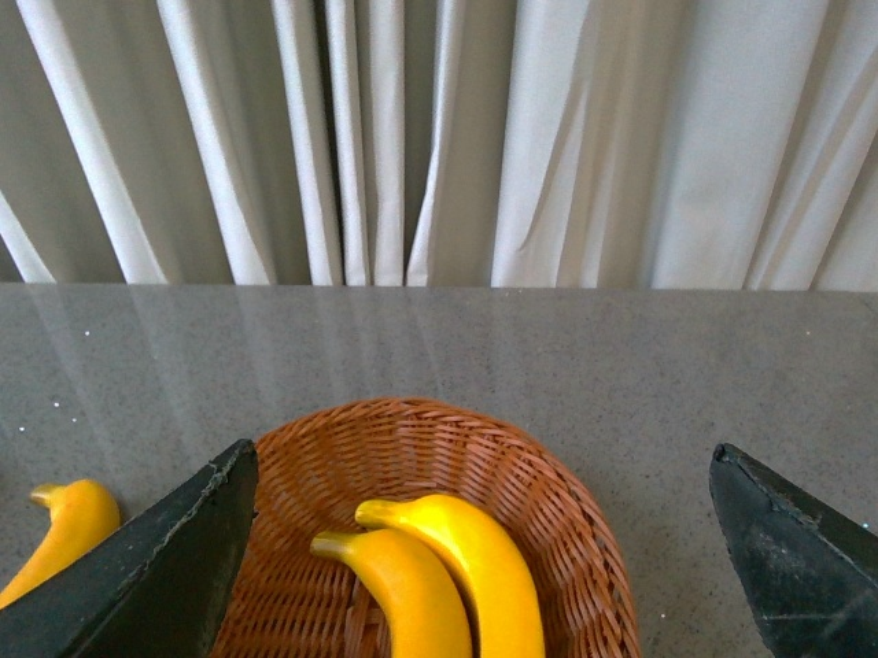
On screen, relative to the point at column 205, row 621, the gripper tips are higher.
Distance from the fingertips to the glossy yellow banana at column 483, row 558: 20.5 cm.
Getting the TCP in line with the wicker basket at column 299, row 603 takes 8.6 cm left and 21.3 cm down.
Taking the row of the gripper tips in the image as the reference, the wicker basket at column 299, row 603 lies below it.
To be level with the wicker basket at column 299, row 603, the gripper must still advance 11.2 cm.
